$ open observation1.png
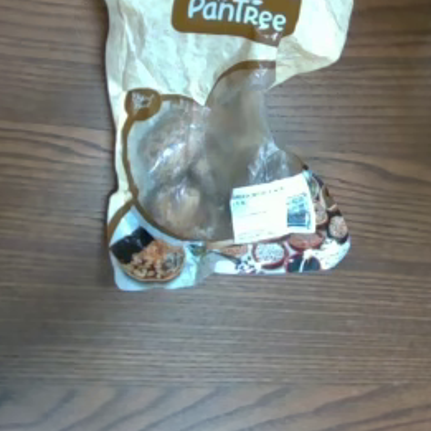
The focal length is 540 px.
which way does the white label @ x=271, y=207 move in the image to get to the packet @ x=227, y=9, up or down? up
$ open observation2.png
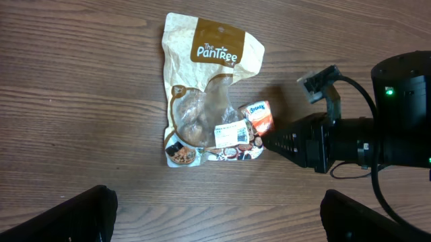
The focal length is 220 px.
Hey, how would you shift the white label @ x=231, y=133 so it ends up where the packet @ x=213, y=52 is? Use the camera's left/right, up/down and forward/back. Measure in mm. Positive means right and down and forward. -25, -108, -17
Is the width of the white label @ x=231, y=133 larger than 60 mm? No
